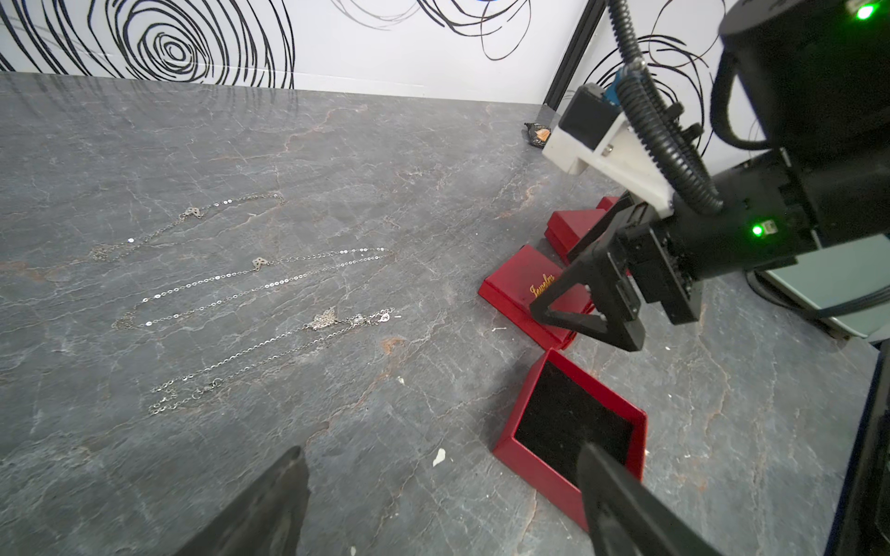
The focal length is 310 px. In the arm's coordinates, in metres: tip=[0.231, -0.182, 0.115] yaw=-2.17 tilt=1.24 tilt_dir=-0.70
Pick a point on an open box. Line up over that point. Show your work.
Open box: at (538, 482)
Spot straight below the gripper: (385, 519)
Offset right in the picture ~ 0.092 m
Offset up in the picture ~ 0.020 m
Picture right, in the arm's axes = (cos(yaw), sin(yaw)) = (cos(-2.17), sin(-2.17)) = (-0.564, -0.826)
Picture up, in the arm's axes = (-sin(yaw), cos(yaw)) = (0.826, -0.564)
Move = offset right * picture right + offset up * picture up = 0.092 * (-0.564, -0.826) + 0.020 * (0.826, -0.564) = (-0.035, -0.087) m
New position = tip + move = (0.231, -0.182) + (-0.035, -0.087) = (0.196, -0.269) m
Length of the move = sqrt((-0.035)**2 + (-0.087)**2) = 0.094 m
Lined up before the move (within 0.02 m)? 0.094 >= 0.02, so no
